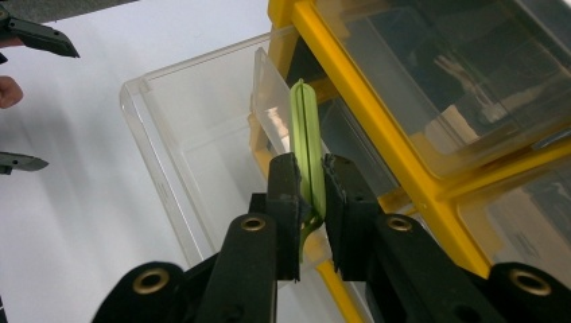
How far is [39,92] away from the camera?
339mm

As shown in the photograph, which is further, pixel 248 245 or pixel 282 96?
pixel 282 96

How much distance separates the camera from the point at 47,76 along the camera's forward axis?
34.9 cm

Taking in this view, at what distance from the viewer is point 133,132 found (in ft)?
0.46

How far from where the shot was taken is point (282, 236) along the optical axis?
7.6cm

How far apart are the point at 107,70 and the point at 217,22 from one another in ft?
0.54

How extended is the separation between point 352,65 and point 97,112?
0.32 m

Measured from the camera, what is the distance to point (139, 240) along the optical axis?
0.973 feet

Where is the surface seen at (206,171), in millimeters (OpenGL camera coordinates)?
(-90, -12, -336)

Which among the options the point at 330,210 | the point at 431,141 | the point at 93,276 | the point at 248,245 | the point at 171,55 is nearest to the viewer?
the point at 248,245

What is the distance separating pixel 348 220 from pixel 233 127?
0.552 feet

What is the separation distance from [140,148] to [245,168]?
0.21 meters

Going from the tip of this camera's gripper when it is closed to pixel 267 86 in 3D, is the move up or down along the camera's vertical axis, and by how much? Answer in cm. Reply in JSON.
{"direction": "up", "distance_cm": 5.3}

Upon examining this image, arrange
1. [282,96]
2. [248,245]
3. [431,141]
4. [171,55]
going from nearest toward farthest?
1. [248,245]
2. [431,141]
3. [282,96]
4. [171,55]

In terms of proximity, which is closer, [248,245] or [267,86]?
[248,245]

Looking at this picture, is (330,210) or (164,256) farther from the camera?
(164,256)

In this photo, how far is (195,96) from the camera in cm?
17.8

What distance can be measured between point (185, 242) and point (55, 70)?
0.36 metres

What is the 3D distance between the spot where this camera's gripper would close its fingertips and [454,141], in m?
0.06

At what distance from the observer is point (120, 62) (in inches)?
14.62

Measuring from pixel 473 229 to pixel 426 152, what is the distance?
3.5cm

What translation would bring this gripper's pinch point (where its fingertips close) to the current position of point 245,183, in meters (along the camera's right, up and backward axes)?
(-0.054, -0.019, -0.224)

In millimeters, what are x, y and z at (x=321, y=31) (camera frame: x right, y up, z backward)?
(19, 67, -152)

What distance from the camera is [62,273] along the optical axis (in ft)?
0.90

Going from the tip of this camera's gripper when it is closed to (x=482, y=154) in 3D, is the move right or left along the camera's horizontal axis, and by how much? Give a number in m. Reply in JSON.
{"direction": "right", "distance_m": 0.062}

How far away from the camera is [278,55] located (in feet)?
0.61

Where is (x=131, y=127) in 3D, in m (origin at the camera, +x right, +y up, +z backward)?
(-0.074, 0.016, -0.140)
